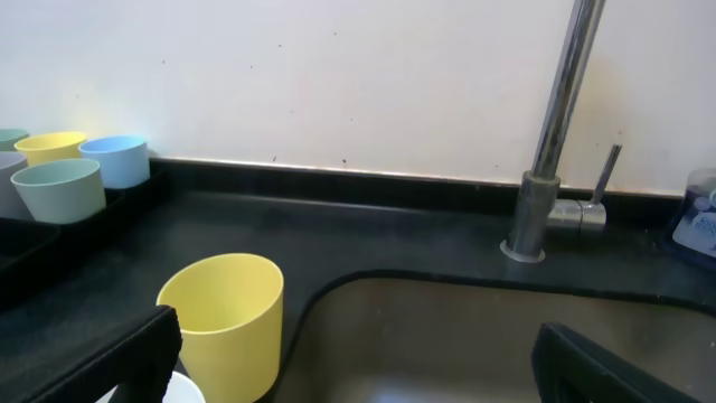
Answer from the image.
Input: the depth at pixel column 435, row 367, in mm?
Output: around 285 mm
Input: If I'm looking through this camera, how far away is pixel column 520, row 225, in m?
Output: around 0.378 m
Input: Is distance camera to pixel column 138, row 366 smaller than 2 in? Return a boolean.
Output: false
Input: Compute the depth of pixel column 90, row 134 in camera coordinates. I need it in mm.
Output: around 520 mm
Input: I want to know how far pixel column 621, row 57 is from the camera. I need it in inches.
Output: around 15.5 in
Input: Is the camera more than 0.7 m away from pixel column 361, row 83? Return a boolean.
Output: false
